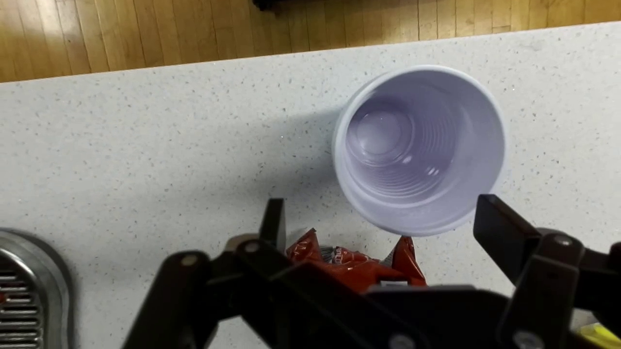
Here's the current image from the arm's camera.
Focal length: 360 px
The spot at (527, 106) is how far from the camera in inches?
12.9in.
What distance separates the pale lavender cup located at (417, 155) from the camera in inches?
11.7in.
Which object has the greater depth, the spot at (325, 66) or the spot at (431, 223)?
The spot at (325, 66).
Which of these two is further from the camera: the spot at (128, 51), the spot at (82, 219)?
The spot at (128, 51).
From the camera, how far is the spot at (281, 153) in inches?
12.9in.
Depth reading at the spot at (566, 23) in inches?
43.7in.
Give an estimate of the distance between the spot at (82, 219) and the pale lavender cup located at (417, 155). Measure in inches.
12.3in.
Can you measure the spot at (325, 66) to the spot at (431, 223) in inches?
6.7in.
